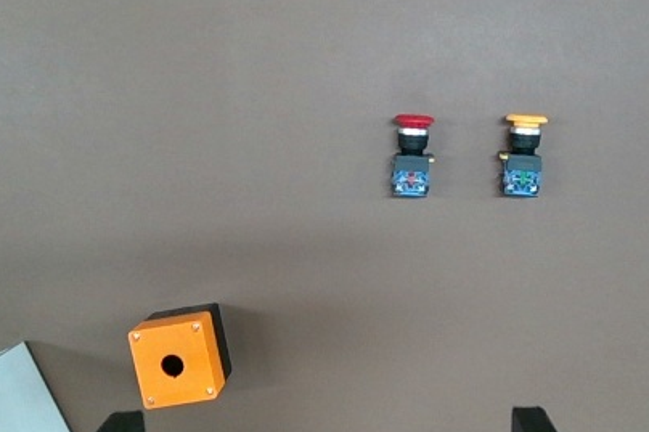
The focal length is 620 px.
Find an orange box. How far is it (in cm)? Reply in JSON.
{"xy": [179, 347], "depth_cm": 58.3}
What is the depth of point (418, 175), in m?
0.590
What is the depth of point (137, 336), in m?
0.583
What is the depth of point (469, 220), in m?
0.623
